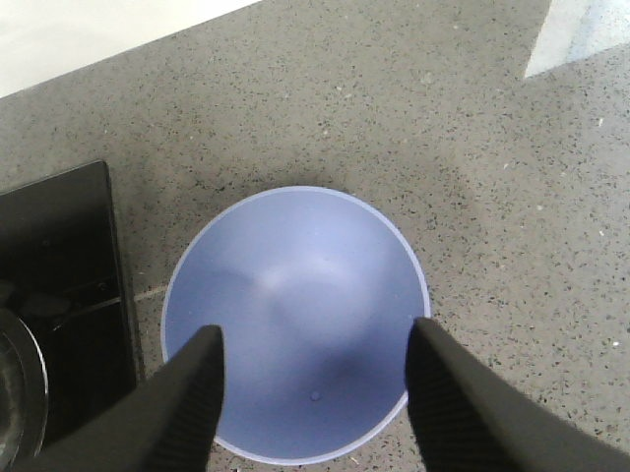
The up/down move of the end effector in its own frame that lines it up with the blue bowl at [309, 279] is 8 cm down.
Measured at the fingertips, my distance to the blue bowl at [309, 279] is 22 cm.
